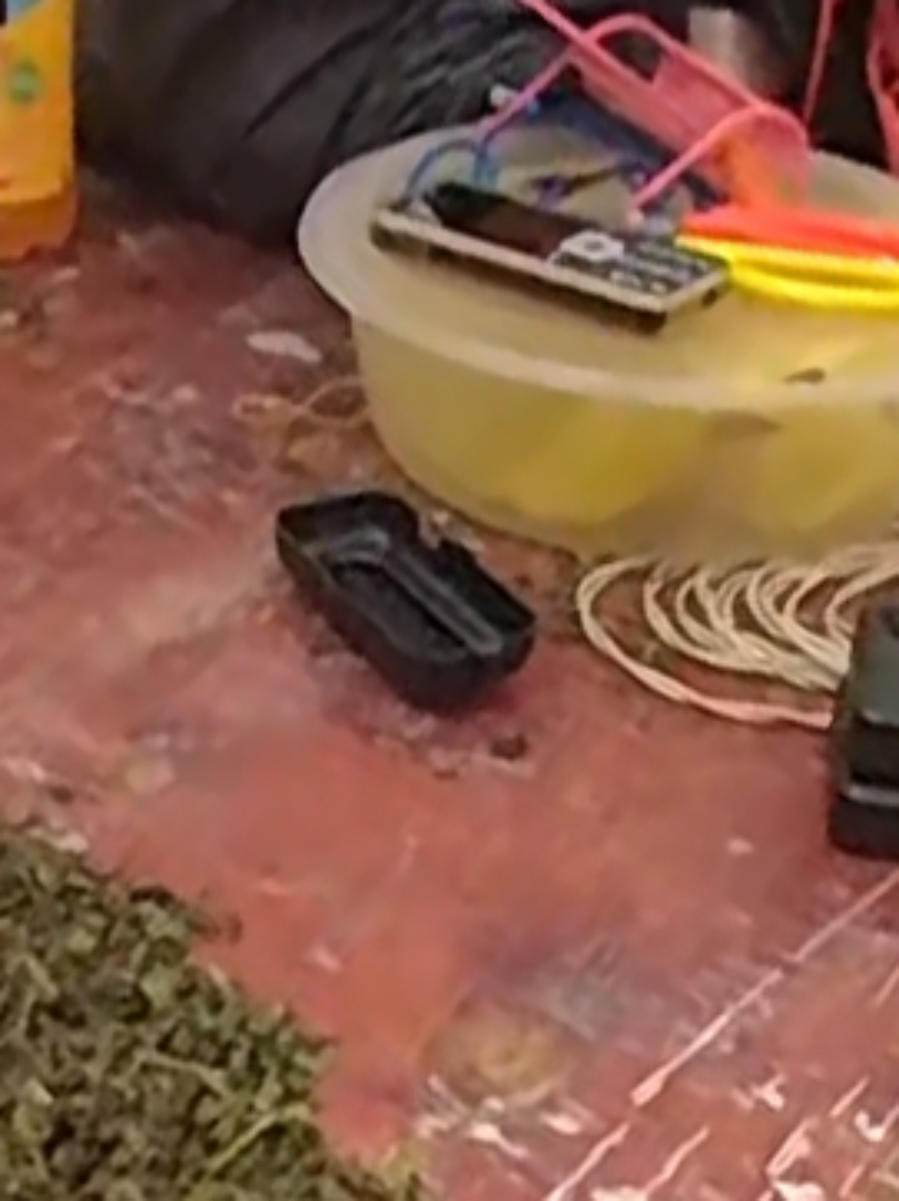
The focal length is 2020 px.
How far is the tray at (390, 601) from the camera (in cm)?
71.9
